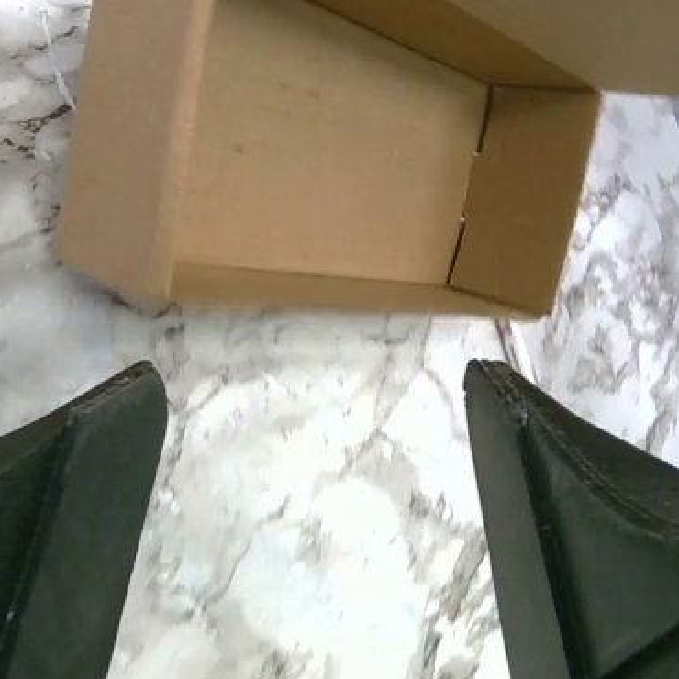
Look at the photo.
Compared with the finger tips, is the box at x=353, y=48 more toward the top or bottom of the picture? top
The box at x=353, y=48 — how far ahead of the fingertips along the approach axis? approximately 5.5 inches
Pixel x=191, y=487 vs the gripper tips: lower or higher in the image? lower
